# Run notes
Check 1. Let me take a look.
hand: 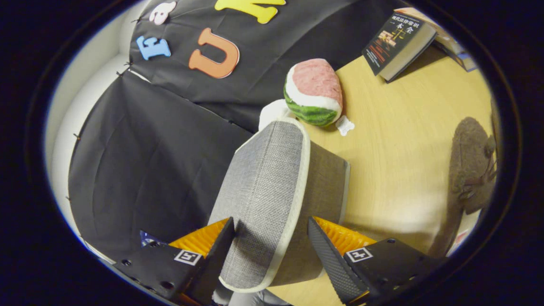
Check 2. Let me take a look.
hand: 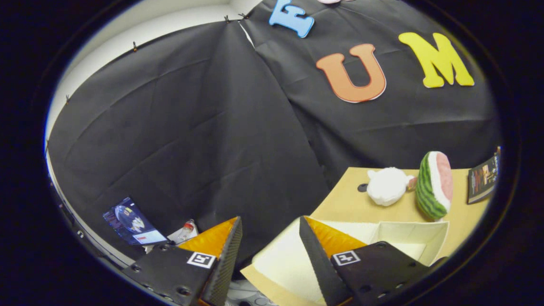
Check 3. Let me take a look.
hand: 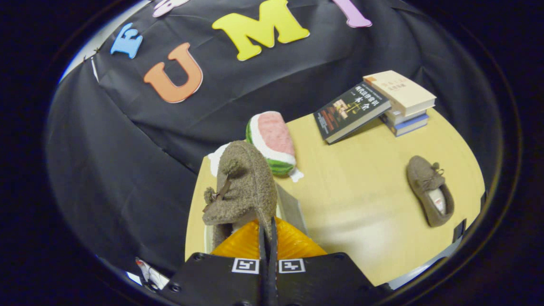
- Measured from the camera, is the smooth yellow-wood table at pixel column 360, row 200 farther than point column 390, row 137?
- No
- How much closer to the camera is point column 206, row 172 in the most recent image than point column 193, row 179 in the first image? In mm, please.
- 209 millimeters
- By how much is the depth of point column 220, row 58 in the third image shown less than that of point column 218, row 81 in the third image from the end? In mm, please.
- 242 millimeters
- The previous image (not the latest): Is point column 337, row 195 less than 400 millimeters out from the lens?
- No
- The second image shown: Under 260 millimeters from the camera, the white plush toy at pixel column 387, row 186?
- No
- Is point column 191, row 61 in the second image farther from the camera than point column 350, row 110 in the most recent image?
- Yes
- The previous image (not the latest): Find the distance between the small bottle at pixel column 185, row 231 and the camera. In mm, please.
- 733 millimeters
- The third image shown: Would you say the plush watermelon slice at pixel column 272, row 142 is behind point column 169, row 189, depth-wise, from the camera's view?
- No
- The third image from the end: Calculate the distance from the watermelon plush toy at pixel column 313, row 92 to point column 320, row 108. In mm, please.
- 50 millimeters
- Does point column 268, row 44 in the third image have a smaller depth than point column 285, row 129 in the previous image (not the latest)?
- Yes
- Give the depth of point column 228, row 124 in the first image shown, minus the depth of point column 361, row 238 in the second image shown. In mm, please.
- 682 millimeters
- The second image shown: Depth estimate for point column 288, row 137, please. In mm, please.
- 908 millimeters
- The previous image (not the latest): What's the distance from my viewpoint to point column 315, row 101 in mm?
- 819 millimeters
